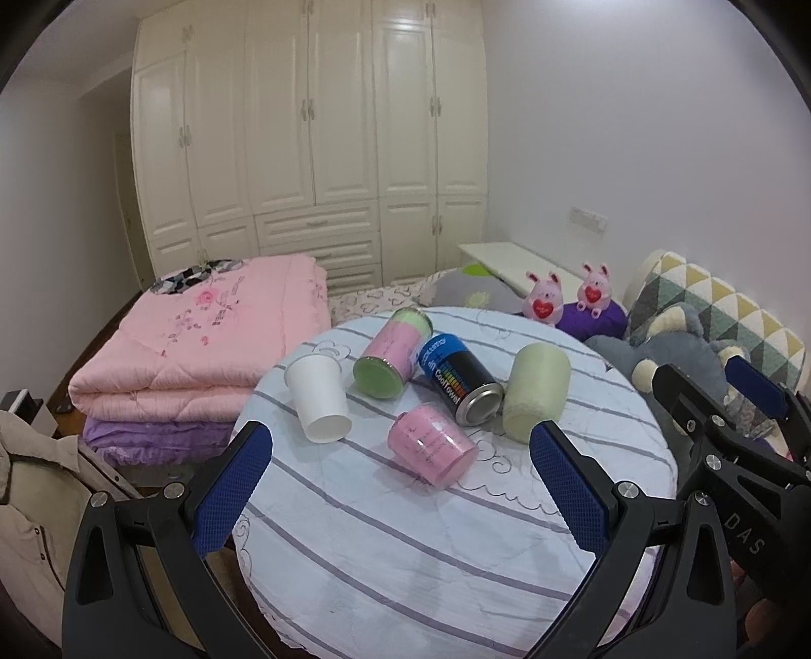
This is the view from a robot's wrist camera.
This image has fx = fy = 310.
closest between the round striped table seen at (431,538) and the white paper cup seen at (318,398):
round striped table
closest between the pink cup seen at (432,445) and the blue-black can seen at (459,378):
pink cup
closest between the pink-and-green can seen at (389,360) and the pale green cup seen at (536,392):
pale green cup
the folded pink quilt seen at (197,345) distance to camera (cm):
77.7
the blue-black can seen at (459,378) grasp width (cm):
5.7
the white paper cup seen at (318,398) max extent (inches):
4.1
